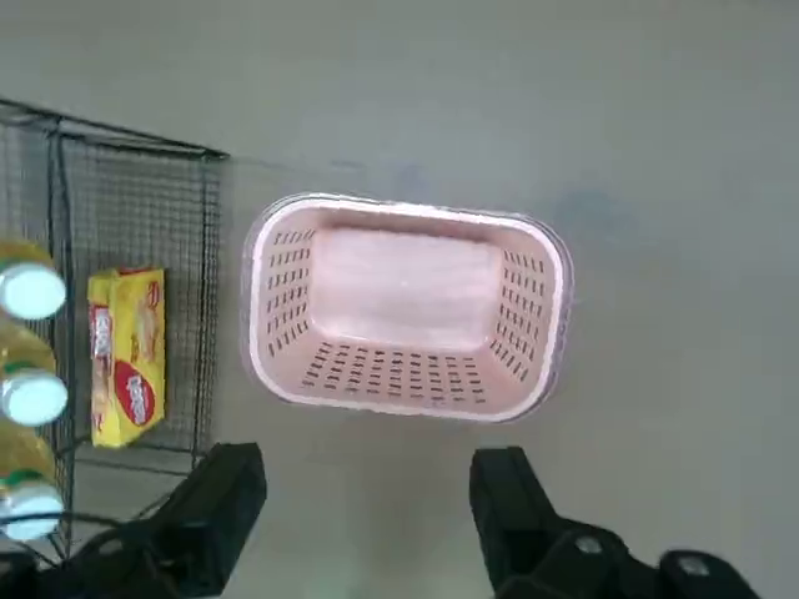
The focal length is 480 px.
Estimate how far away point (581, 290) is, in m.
0.612
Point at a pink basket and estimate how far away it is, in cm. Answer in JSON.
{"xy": [403, 373], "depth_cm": 54.8}
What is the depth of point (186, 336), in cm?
62.4
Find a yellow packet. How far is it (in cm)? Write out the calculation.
Position in the image: (126, 355)
Endpoints: (127, 270), (130, 443)
Size in the image = √((130 − 127)² + (443 − 270)²) = 173 px
True size ≈ 20.6 cm
Depth = focal length × true size / size in the image = 480 × 20.6 / 173 = 57.2 cm
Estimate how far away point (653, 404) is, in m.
0.638
